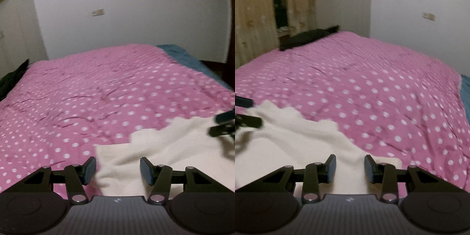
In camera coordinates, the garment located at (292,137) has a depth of 8in.
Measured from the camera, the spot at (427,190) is 2in away.
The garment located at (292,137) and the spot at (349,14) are 73in apart.
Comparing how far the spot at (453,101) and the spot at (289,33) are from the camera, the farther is the spot at (289,33).
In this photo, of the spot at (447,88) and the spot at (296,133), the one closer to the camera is the spot at (296,133).
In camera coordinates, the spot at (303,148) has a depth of 7in.
